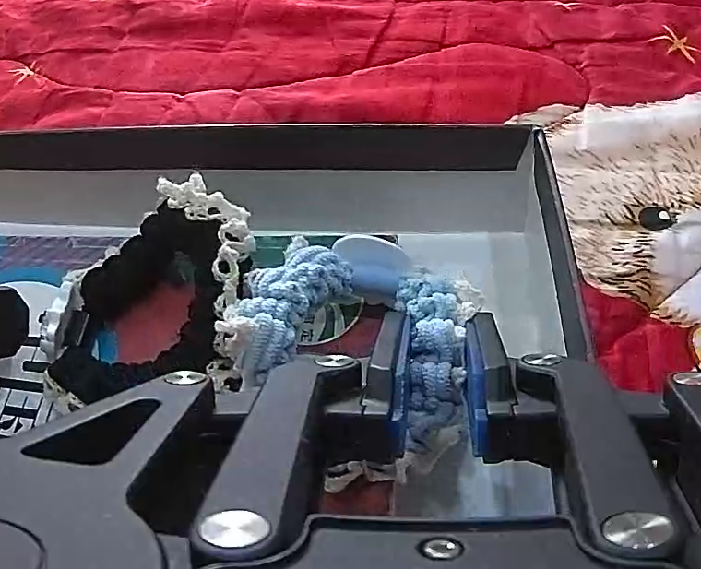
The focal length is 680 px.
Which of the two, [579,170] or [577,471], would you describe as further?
[579,170]

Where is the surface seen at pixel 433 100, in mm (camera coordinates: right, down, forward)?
(34, -76, 278)

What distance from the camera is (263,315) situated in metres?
0.143

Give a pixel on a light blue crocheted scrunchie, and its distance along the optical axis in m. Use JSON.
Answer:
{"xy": [343, 312], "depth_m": 0.158}

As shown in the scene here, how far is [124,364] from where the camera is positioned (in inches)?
6.83

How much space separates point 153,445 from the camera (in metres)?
0.075

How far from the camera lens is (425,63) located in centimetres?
30.3

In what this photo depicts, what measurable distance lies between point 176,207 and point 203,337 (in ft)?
0.129

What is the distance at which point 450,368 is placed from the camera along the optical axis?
137 millimetres

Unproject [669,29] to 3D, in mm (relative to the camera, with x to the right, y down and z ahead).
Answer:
(159, -125, 302)

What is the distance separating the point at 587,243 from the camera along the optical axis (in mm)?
213

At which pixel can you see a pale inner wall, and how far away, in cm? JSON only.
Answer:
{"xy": [541, 219], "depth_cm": 18.3}

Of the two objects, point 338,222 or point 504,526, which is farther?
point 338,222

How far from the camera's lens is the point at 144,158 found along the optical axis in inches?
8.46

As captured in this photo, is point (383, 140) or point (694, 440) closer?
point (694, 440)

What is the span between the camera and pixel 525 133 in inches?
7.66

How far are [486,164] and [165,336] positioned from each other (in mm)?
106

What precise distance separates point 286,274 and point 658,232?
130mm

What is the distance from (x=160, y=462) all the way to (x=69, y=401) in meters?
0.110
